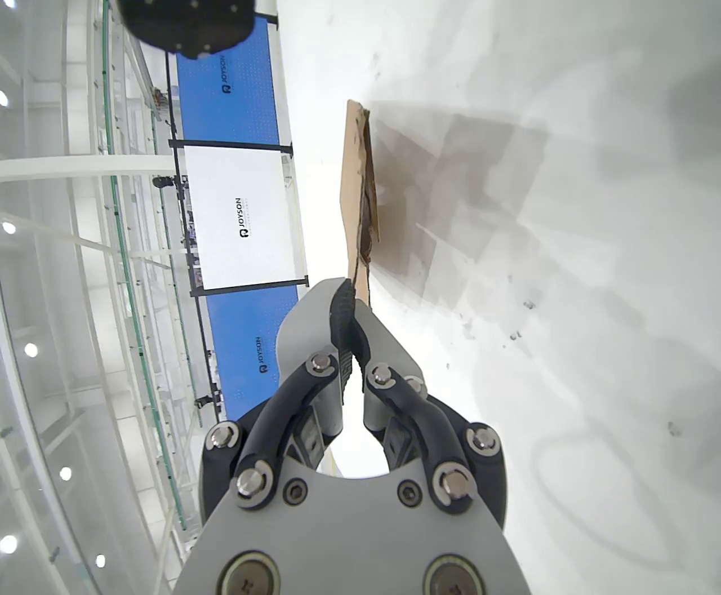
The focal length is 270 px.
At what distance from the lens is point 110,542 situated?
149.92 inches

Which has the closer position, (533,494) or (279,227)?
(533,494)

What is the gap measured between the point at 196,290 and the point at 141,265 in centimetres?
329.3

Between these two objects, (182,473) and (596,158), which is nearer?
(596,158)

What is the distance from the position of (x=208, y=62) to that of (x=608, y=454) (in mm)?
3767

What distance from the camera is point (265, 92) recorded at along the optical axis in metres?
2.74

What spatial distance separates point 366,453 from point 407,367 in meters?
0.34

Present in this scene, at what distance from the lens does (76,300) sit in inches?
164.77

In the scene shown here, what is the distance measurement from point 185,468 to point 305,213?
6223 mm

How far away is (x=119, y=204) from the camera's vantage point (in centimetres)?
450.6

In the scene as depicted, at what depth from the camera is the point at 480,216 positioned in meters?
0.16

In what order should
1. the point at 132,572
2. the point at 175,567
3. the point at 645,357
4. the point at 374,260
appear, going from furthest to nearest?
the point at 175,567 → the point at 132,572 → the point at 374,260 → the point at 645,357

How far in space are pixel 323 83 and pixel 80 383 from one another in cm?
588.0

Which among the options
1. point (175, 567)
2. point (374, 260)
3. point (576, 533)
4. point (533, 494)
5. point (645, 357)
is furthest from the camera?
point (175, 567)

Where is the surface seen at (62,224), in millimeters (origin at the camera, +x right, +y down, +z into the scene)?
(-4664, -1298, 4038)

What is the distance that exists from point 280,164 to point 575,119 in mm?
3223

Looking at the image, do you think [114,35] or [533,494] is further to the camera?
[114,35]

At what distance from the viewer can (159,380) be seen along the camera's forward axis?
16.407 ft

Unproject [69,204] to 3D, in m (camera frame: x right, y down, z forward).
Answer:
(-4.702, -1.669, 4.171)

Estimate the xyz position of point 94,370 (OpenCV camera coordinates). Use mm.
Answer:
(-4339, 1110, 4320)

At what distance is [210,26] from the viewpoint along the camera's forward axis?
110 mm

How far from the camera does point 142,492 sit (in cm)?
465.4

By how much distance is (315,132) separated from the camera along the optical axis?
1.289 ft
